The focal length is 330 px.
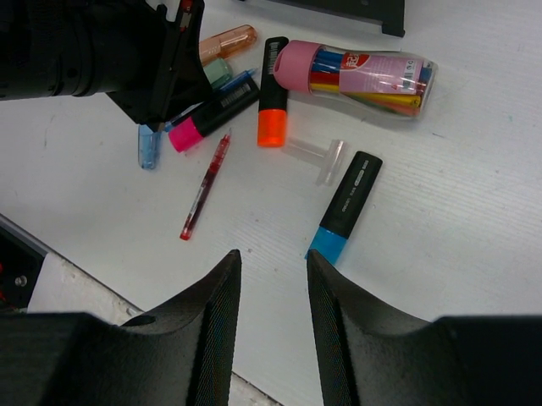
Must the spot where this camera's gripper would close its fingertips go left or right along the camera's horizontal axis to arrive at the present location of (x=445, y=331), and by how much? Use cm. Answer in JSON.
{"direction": "right", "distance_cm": 1.8}

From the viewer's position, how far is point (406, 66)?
240mm

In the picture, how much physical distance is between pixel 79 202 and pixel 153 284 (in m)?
0.15

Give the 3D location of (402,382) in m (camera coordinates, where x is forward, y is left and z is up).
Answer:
(0.044, -0.016, -0.023)

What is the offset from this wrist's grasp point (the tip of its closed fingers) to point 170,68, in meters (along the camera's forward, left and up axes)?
(0.081, 0.073, 0.115)

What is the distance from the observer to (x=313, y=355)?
0.968 ft

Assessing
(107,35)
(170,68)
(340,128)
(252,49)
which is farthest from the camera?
(252,49)

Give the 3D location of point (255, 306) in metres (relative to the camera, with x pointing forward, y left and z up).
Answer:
(0.317, 0.021, -0.094)

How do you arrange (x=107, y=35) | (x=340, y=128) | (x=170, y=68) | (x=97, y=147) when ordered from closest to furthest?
(x=107, y=35)
(x=170, y=68)
(x=340, y=128)
(x=97, y=147)

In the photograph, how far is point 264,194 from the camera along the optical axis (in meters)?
0.32

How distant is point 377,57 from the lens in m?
0.25

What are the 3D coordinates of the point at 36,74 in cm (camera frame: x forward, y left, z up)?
(16.9, 12.4, 6.8)

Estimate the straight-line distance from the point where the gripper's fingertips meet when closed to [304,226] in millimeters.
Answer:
158

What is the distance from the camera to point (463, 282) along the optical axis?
0.851 feet

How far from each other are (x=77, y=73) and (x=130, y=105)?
59mm

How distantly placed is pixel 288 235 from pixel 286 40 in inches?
7.26

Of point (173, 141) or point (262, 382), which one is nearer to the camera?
point (262, 382)

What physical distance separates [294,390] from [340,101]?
0.867 feet

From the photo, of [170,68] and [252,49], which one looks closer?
[170,68]

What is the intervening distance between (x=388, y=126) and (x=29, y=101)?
463mm

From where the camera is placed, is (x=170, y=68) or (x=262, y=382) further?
(x=262, y=382)

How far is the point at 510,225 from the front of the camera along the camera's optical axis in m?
0.25

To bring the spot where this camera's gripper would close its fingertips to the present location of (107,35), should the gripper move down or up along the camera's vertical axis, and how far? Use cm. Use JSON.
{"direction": "up", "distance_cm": 11.9}

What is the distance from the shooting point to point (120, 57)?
8.01 inches

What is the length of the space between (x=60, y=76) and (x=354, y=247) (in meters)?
0.24

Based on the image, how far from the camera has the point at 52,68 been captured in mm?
173

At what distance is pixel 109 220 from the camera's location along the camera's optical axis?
1.258ft
